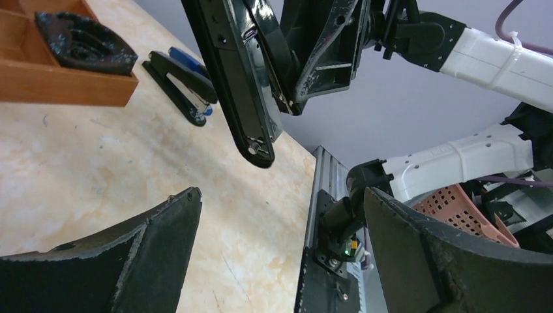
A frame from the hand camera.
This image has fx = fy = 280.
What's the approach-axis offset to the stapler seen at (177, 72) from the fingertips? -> 32.7 cm.
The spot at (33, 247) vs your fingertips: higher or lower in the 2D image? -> In the 2D image, the spot at (33, 247) appears lower than the fingertips.
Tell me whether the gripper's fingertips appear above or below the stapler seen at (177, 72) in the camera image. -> In the camera image, the gripper's fingertips are below the stapler seen at (177, 72).
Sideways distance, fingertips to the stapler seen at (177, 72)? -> Roughly 17.3 cm left for the stapler seen at (177, 72).
